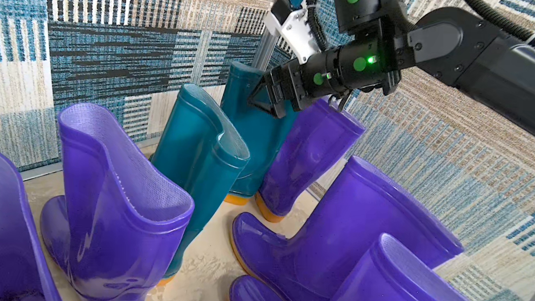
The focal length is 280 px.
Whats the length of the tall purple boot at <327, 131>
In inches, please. 10.7
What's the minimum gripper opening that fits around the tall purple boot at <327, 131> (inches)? 3.8
